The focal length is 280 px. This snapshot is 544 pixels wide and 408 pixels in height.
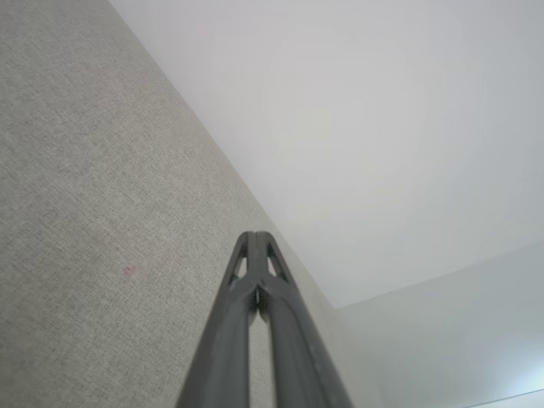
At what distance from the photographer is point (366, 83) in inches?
20.85

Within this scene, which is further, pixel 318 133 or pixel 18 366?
pixel 318 133

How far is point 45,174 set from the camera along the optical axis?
16.9cm

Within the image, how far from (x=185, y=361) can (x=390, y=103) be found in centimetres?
54.5

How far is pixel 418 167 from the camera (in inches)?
24.71

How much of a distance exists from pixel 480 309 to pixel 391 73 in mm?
697

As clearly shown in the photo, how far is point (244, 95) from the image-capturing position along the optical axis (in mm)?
538

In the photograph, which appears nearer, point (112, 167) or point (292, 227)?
point (112, 167)

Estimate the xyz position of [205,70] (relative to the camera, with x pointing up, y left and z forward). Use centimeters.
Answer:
(24.9, 12.4, 51.3)

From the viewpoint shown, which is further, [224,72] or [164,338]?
[224,72]

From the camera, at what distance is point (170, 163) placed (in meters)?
0.289

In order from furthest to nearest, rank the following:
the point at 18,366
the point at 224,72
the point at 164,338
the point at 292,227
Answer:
the point at 292,227
the point at 224,72
the point at 164,338
the point at 18,366

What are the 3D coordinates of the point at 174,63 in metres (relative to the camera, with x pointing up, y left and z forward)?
(0.263, 0.182, 0.509)

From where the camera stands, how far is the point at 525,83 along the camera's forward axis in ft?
1.686

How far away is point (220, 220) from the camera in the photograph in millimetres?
321

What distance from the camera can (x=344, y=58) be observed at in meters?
0.505

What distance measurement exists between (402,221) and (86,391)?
27.87 inches

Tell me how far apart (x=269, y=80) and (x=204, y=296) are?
1.371 ft

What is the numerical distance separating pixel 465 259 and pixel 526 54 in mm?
504

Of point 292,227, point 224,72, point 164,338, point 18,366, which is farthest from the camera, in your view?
point 292,227

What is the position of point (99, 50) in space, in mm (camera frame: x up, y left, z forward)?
(159, 178, 275)

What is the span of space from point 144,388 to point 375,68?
562 mm

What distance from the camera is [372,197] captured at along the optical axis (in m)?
0.677
